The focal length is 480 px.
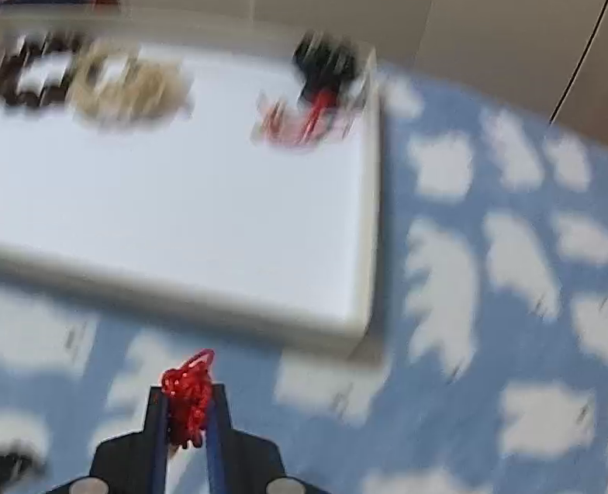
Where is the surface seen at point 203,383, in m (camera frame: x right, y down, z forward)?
(-0.026, 0.037, 0.123)

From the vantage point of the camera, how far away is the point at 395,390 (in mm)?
238

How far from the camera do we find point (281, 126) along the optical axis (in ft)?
1.080

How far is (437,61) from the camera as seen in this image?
108.8 centimetres

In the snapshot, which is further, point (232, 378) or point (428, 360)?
point (428, 360)

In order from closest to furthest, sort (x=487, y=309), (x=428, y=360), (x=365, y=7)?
1. (x=428, y=360)
2. (x=487, y=309)
3. (x=365, y=7)

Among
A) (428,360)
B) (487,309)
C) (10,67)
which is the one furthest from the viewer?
(10,67)

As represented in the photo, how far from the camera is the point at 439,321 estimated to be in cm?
26.7

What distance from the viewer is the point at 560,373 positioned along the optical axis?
26.1 cm

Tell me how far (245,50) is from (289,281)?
20.7 centimetres

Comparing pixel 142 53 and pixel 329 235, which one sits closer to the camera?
pixel 329 235

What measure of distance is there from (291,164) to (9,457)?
23.9 cm

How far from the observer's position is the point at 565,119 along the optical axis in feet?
3.692

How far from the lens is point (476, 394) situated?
0.804 feet

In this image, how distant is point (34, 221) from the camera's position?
252 millimetres

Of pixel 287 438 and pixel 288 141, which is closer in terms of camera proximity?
pixel 287 438

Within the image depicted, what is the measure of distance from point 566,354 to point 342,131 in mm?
217

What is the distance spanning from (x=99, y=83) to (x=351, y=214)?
0.667 feet

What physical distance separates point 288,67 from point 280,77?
0.046ft

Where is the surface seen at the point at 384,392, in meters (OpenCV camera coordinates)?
(0.044, 0.073, 0.237)

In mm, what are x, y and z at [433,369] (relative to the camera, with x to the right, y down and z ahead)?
(73, 65, 249)

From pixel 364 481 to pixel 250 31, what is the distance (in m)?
0.320

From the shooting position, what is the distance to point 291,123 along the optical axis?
334 mm
